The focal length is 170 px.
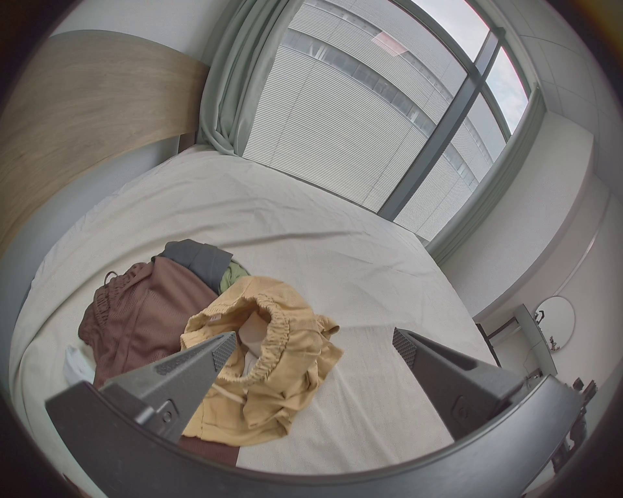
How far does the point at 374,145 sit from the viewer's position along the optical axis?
42.63 inches

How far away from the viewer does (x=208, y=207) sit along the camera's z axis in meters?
0.47

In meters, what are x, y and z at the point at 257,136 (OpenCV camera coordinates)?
(-0.341, -0.732, 0.933)

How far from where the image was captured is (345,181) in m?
1.25

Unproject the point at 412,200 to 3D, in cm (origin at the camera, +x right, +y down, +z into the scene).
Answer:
(90.9, -43.3, 132.3)

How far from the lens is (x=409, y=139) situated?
1.07m

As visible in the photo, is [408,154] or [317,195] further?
[408,154]

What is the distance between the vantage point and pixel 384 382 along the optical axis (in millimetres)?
315

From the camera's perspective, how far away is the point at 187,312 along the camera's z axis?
0.21 metres

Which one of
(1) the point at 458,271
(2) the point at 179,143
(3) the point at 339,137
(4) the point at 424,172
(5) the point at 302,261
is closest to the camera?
(5) the point at 302,261

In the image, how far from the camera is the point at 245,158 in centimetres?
101.4

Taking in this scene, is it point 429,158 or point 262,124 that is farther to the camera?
point 429,158

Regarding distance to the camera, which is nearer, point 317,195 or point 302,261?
point 302,261

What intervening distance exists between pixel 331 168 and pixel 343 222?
54.8 centimetres

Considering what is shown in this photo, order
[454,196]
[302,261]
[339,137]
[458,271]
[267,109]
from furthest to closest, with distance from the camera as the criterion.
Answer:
[458,271] > [454,196] > [339,137] > [267,109] > [302,261]

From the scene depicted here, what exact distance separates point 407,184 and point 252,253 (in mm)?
1399

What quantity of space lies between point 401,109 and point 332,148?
616 mm

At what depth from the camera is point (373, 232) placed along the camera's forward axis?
0.97 meters

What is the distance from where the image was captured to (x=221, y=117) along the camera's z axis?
0.71m

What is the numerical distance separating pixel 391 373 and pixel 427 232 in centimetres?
169.3

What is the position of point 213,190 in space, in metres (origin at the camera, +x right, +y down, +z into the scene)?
(-0.359, -0.219, 0.550)

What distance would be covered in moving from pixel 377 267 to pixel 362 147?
3.040ft

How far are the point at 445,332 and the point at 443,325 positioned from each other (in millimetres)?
45
